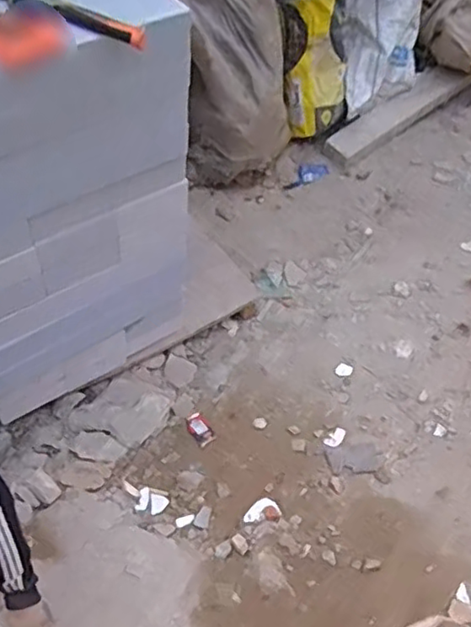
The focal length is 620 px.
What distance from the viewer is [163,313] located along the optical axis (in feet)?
6.144

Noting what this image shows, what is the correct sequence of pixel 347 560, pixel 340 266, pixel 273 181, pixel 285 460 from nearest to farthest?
pixel 347 560, pixel 285 460, pixel 340 266, pixel 273 181

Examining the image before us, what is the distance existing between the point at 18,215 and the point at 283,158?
1.568 meters

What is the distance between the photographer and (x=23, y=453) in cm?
174.5

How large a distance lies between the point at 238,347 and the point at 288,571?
76.8 centimetres

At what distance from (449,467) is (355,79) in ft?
5.520

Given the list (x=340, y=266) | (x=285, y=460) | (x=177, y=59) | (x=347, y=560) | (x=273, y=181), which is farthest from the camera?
(x=273, y=181)

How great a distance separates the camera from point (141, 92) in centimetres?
137.4

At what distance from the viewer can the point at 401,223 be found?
255.8 centimetres

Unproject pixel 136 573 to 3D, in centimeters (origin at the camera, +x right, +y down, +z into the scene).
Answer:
(-25.2, 66.5, 149.8)

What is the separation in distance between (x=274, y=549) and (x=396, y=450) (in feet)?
1.609

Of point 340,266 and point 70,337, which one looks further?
point 340,266

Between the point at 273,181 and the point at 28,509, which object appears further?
the point at 273,181

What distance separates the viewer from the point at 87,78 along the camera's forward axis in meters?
1.265

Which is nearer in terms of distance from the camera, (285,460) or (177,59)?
(177,59)

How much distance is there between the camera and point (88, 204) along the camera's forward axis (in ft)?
4.776

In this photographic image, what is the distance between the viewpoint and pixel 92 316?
1665 millimetres

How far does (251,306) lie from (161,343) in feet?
1.196

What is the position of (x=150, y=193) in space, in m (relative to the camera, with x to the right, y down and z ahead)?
(-0.205, -0.276, 1.551)

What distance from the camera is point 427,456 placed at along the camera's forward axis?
5.939 ft

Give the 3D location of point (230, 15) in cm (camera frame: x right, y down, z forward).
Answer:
(-2.5, -99.8, 237.1)

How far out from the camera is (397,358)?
6.748 feet

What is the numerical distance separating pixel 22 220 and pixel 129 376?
68.0 cm
